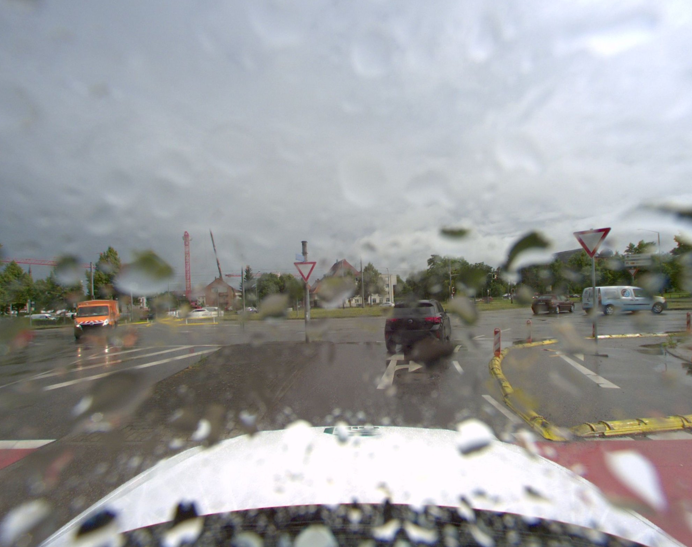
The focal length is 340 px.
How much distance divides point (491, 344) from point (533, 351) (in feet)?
5.03

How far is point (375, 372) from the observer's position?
9.57 meters

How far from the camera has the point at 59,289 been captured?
66.8 metres

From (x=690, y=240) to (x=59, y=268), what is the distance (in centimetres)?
10353

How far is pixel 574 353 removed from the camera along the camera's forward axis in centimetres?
870

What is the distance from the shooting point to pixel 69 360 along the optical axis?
21184 millimetres

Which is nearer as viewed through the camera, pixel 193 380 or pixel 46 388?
pixel 193 380

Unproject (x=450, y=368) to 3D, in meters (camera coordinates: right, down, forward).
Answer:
(2.81, 2.56, 9.00)

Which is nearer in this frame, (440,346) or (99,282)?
(440,346)

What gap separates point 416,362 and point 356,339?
228 centimetres

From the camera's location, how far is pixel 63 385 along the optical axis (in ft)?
24.9

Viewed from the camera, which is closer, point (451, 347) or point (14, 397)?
point (14, 397)

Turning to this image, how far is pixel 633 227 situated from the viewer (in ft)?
27.5

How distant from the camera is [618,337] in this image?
11.4 m

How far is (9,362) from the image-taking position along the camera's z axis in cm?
192

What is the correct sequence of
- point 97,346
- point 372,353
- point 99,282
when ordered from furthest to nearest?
point 99,282
point 97,346
point 372,353

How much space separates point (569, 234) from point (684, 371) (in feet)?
20.1

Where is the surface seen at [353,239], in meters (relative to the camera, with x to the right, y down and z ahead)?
(0.27, -1.18, 12.38)

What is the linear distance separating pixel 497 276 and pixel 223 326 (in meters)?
59.6

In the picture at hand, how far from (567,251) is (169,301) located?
70.5 m

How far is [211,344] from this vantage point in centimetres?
1425

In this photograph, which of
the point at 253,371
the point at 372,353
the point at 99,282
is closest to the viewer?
the point at 253,371

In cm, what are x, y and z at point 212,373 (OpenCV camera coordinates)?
(-286, 211, 713)
